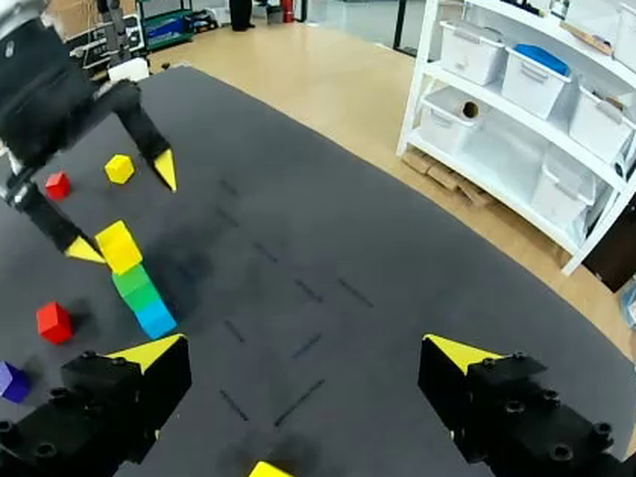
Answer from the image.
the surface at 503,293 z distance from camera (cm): 32.5
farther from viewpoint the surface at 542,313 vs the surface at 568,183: surface at 568,183
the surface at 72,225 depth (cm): 20.5
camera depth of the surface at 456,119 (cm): 129.5
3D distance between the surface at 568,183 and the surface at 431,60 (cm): 240.3
